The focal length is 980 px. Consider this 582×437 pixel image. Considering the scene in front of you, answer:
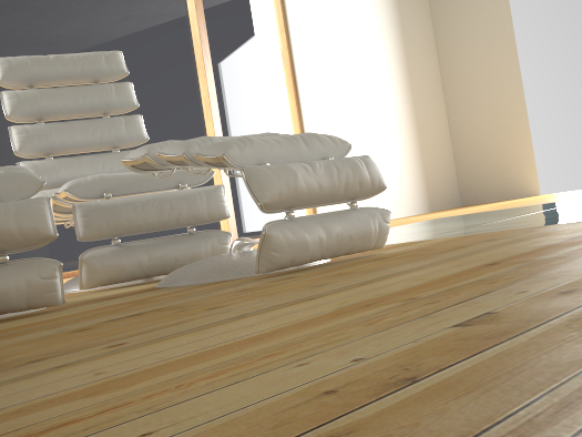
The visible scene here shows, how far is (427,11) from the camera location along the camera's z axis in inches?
346

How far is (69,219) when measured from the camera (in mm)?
3597

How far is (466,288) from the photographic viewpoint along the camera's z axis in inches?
61.0

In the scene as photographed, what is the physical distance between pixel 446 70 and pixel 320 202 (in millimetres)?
6275

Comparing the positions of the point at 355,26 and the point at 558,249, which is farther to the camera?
the point at 355,26

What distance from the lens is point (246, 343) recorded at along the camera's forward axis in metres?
1.27

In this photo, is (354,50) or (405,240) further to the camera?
(354,50)

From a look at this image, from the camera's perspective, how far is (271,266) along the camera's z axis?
2.61 metres

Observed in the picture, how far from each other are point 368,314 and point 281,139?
1.51 meters

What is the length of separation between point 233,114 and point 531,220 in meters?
3.23

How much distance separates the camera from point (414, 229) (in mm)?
4725

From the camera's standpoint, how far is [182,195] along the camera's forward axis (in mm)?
3384

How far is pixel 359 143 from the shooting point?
24.8 ft

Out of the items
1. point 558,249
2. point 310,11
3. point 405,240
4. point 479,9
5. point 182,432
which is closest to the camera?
point 182,432

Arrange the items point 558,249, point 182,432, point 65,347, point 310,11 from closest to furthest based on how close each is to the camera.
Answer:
point 182,432 < point 65,347 < point 558,249 < point 310,11

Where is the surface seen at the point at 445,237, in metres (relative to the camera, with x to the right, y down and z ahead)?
(0.52, 0.06, 3.35)

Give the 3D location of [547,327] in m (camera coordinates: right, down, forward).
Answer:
(0.26, 0.11, 1.03)

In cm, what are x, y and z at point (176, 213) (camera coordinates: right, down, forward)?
(-39, -2, 336)

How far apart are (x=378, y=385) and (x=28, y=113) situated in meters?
3.28

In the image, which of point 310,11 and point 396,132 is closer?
point 310,11

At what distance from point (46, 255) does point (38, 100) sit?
1.47 metres

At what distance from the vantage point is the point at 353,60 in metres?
7.64

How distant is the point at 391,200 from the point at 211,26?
221 cm
